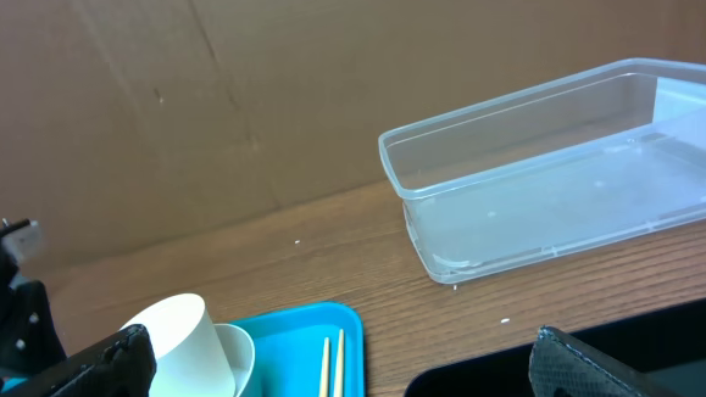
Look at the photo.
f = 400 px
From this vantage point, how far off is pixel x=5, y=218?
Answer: 659 millimetres
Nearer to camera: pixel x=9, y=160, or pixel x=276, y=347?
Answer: pixel x=276, y=347
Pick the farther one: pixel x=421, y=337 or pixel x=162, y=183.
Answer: pixel x=162, y=183
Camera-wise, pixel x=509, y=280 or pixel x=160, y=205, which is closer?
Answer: pixel x=509, y=280
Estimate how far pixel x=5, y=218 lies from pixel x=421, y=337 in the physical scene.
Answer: 740 millimetres
